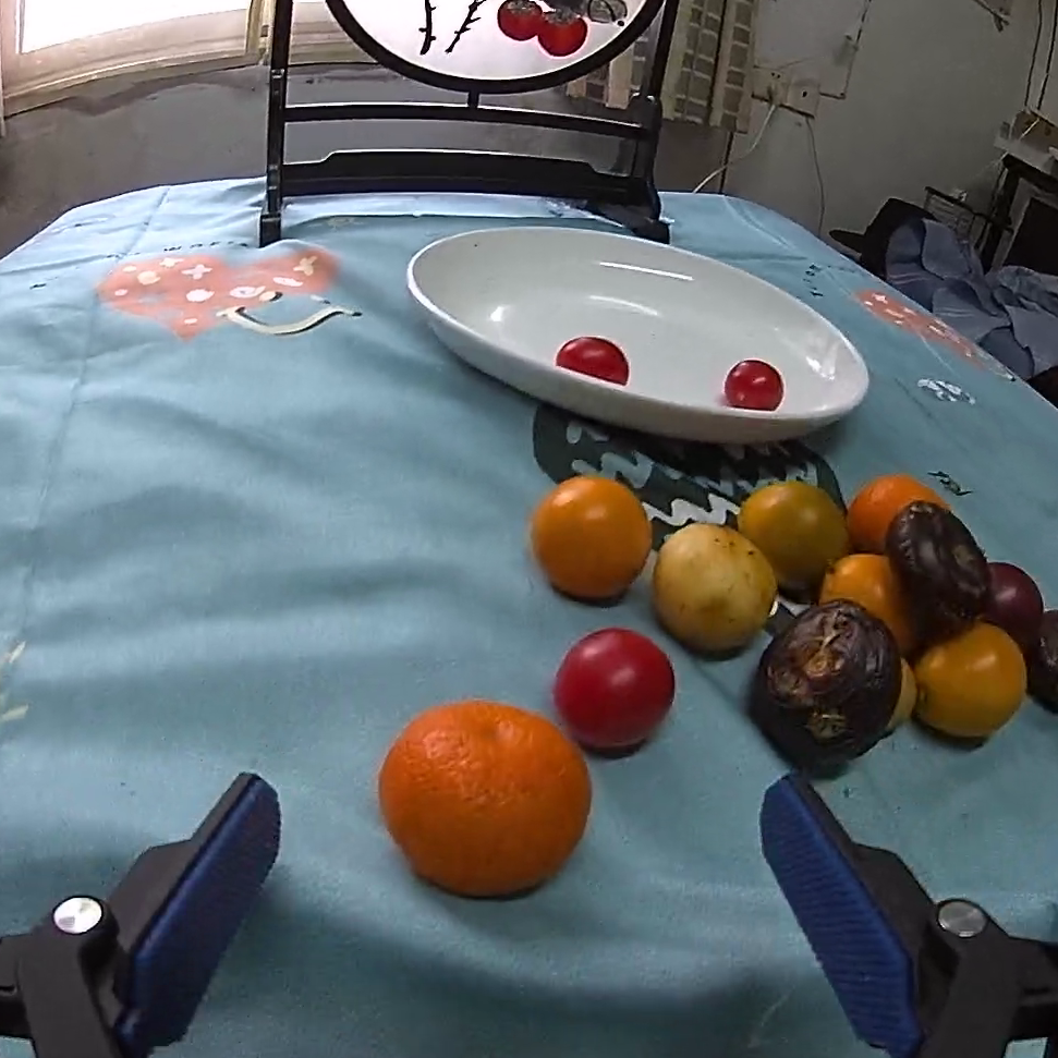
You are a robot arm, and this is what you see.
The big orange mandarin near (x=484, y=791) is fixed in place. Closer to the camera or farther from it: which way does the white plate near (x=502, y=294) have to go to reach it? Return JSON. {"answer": "closer"}
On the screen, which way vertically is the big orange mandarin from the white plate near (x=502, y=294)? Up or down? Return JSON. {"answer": "down"}
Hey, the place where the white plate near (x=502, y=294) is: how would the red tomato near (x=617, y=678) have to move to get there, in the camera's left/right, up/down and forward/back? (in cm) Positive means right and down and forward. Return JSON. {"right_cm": -3.3, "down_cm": -20.1, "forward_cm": 21.4}
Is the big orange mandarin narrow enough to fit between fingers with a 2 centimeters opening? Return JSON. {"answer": false}
